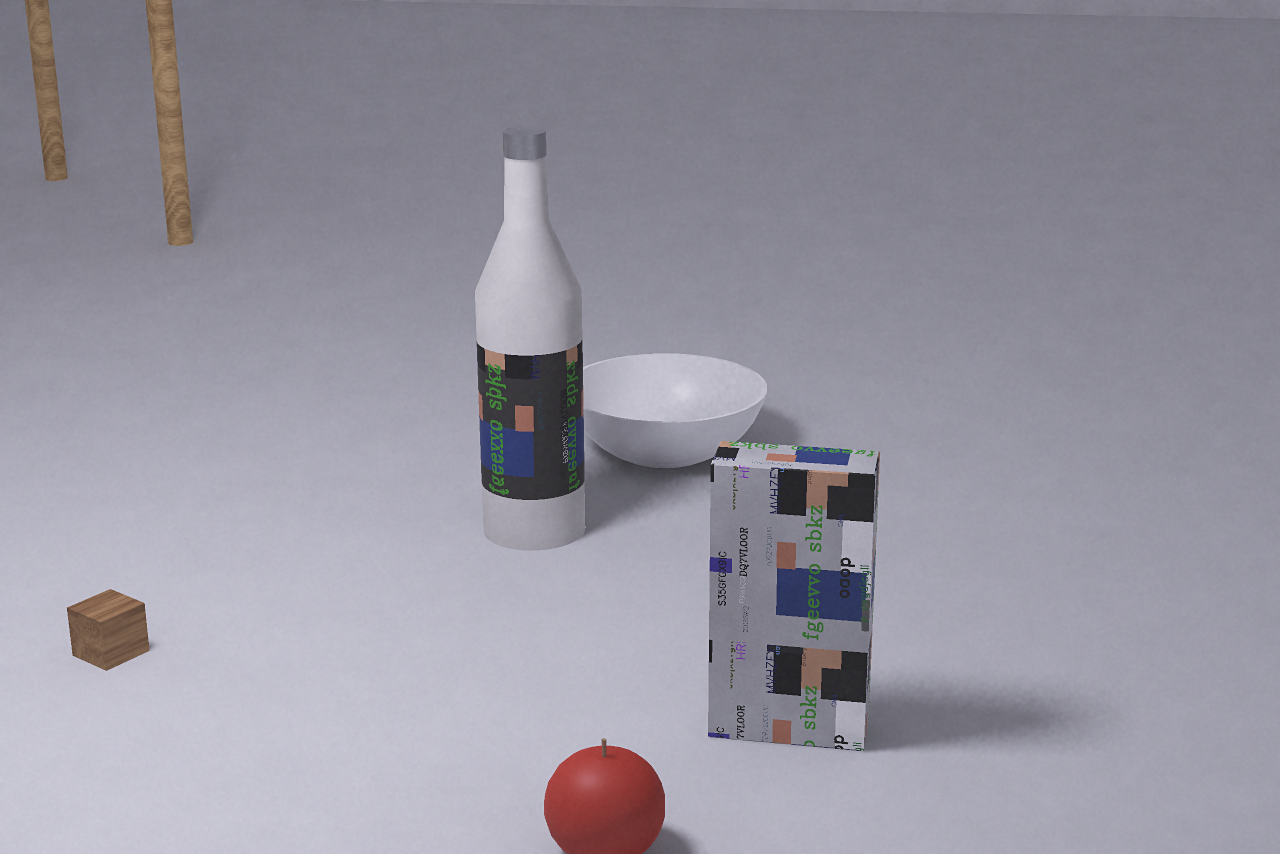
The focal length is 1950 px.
Q: distance between the bottle at (530, 366) and the cube at (108, 629), in m? No need to be exact. Number only. -> 0.3
3 m — is the box at (791, 593) closer than that to the camera? (Y/N) -> Y
At what distance from the camera does the bottle at (530, 366) appear, in m? No need to be exact. Number only. -> 1.4
